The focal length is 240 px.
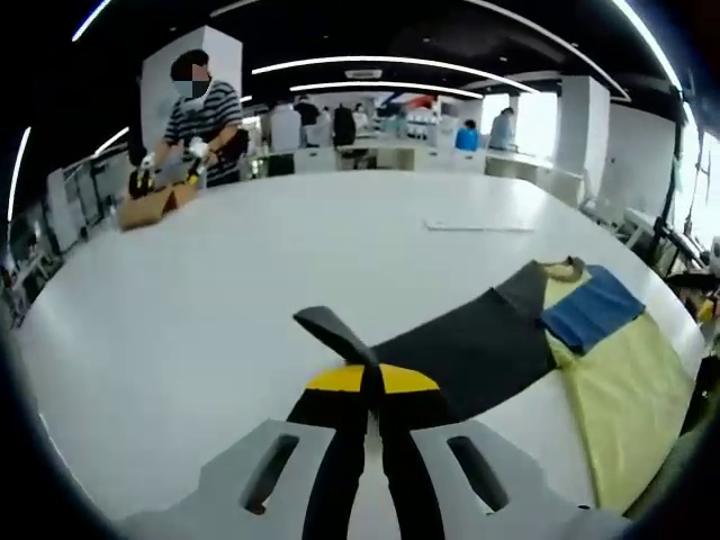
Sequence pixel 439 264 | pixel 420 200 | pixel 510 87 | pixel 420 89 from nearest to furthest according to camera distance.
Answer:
pixel 439 264, pixel 420 200, pixel 510 87, pixel 420 89

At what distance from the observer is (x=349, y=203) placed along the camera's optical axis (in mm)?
620

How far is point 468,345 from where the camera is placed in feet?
0.748

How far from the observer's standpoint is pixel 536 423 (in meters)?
0.144

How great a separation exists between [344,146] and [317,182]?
1.494 m

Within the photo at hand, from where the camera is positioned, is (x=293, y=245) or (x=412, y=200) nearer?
(x=293, y=245)

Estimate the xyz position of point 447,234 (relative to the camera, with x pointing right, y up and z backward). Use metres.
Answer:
(0.156, 0.061, -0.460)

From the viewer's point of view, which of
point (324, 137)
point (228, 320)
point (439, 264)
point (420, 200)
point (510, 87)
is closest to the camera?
point (228, 320)

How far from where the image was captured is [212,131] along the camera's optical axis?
84.0 centimetres

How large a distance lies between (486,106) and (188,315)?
718.0 centimetres

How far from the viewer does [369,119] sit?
17.054 ft

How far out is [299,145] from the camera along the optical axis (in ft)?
6.970

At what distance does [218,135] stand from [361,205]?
0.870 m

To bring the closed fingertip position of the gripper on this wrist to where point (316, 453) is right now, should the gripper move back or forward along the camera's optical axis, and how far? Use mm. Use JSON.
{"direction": "back", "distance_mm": 76}

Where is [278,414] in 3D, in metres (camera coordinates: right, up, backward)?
(-0.083, -0.136, -0.174)

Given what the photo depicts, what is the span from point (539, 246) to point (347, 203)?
0.488m

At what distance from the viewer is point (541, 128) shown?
11.095 feet

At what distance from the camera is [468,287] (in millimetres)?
318

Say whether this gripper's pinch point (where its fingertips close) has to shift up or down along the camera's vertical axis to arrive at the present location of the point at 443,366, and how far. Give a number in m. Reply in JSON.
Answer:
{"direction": "down", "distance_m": 0.049}

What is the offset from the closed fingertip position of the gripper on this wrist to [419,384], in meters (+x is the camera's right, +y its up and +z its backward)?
(0.023, 0.001, 0.035)

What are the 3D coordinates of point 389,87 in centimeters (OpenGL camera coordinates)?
(51.2, 449.0, -479.5)

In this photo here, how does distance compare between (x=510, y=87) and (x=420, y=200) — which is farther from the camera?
(x=510, y=87)

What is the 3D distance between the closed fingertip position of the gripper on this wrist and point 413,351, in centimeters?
12.1

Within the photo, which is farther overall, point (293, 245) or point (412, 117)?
point (412, 117)

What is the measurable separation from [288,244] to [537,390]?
1.465ft

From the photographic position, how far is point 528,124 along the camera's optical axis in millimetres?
3737

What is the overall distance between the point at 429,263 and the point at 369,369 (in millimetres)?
280
